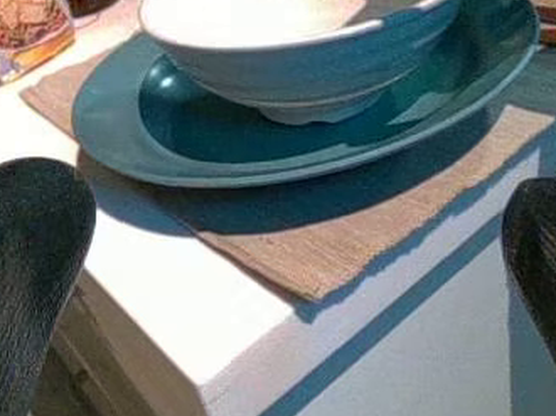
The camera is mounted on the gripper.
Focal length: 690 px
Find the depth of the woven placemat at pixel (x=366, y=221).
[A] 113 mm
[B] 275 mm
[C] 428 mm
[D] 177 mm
[B] 275 mm
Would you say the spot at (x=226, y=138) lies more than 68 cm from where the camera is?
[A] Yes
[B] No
[B] No
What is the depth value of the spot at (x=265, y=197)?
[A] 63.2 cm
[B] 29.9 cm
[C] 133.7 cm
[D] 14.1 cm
[B] 29.9 cm
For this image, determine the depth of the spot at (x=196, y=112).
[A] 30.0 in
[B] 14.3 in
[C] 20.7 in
[B] 14.3 in
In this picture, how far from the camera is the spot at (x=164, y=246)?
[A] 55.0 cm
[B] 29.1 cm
[B] 29.1 cm
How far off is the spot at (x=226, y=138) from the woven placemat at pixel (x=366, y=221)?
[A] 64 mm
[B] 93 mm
[B] 93 mm
